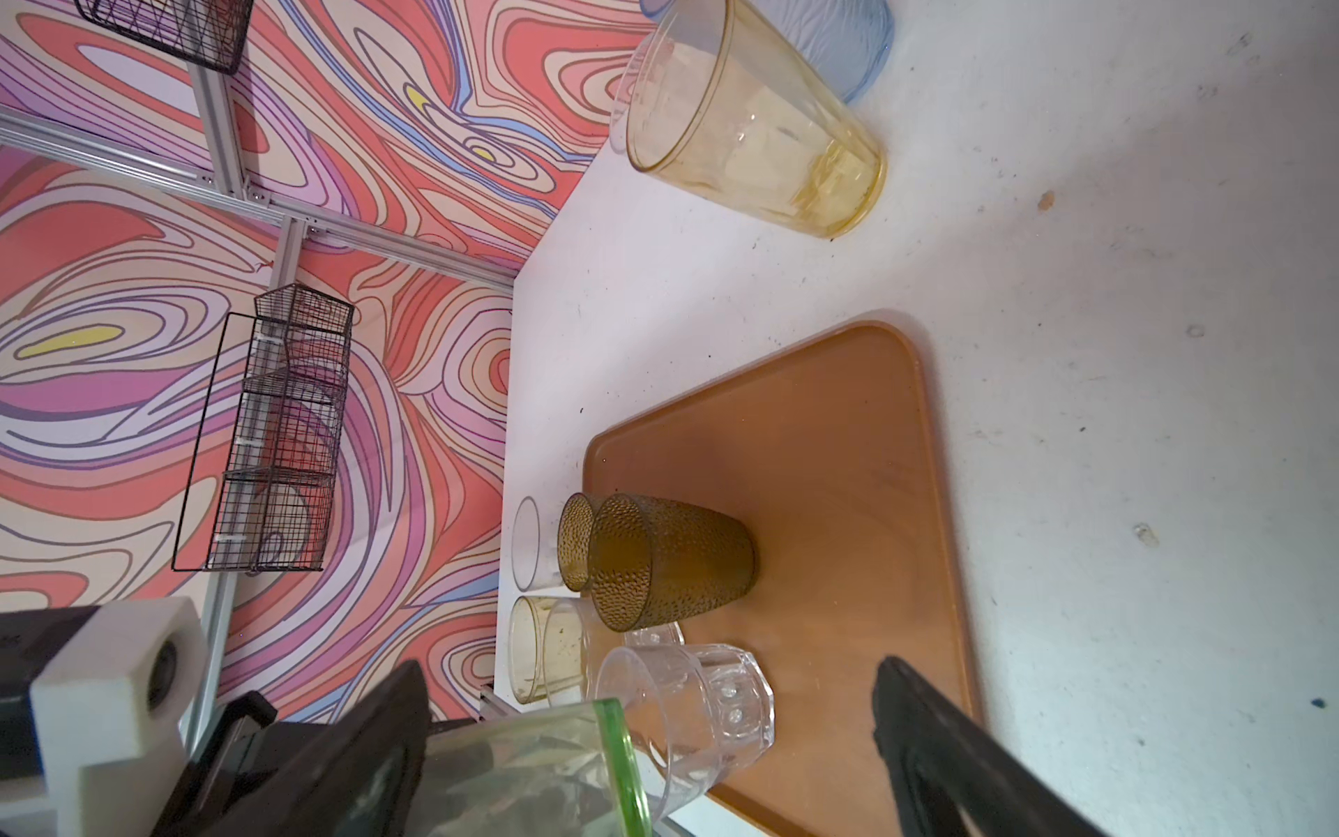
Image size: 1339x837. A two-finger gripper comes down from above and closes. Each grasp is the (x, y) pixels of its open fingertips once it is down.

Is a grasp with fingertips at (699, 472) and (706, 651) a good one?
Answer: No

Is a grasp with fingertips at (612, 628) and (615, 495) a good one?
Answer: No

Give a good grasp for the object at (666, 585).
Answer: [[661, 484], [665, 638]]

